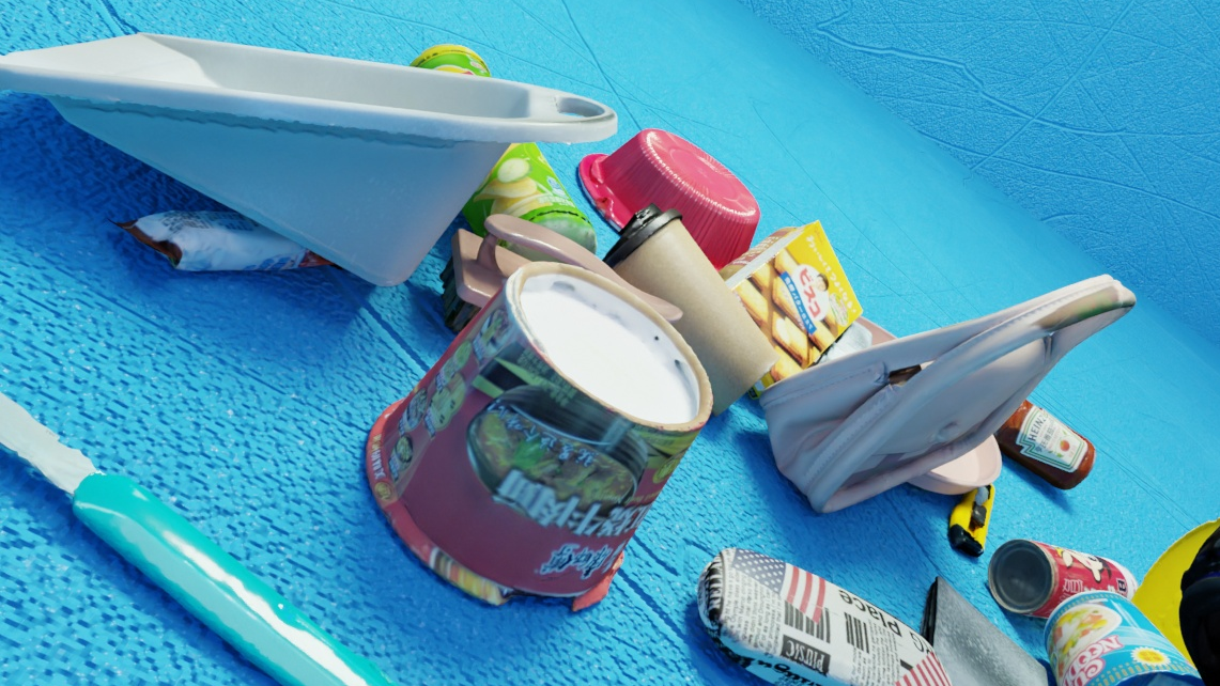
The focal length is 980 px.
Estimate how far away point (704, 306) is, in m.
0.627
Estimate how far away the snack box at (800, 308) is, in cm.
76.0
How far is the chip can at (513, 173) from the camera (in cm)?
68.4
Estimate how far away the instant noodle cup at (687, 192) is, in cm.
89.8
